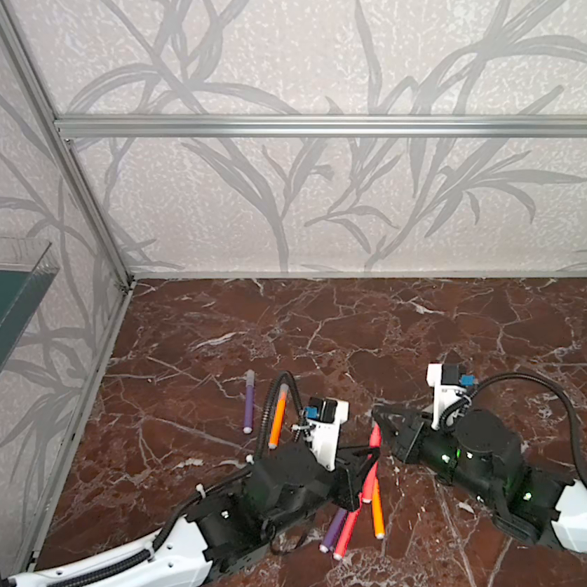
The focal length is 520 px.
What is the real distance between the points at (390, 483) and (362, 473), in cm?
20.7
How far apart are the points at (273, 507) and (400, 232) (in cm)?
76.2
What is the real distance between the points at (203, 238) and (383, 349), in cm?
49.2
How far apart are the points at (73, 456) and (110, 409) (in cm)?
10.6
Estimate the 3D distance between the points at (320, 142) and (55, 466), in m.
0.807
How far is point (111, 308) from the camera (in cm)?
124.2
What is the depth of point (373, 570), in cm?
82.1
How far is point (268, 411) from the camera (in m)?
0.573
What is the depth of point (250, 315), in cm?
117.1
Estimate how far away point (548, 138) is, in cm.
102.0
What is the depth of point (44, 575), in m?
0.462
